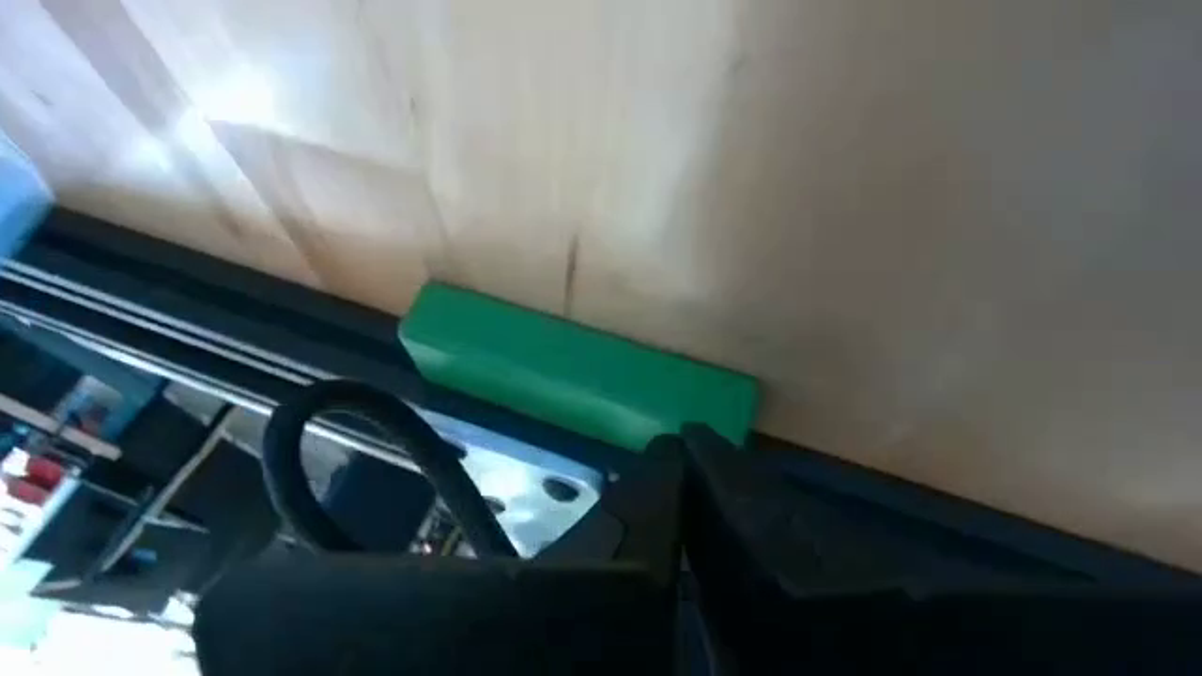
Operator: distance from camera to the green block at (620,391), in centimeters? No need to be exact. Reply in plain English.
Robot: 13 cm, roughly.
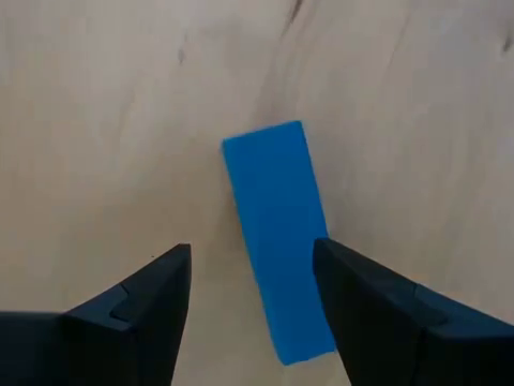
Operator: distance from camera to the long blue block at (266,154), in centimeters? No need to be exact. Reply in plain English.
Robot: 13 cm, roughly.
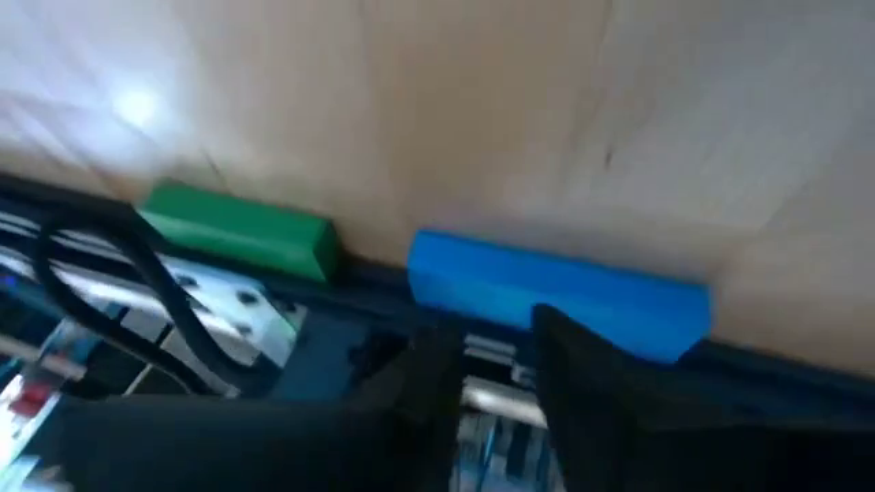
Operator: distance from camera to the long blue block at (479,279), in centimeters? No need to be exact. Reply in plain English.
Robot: 14 cm, roughly.
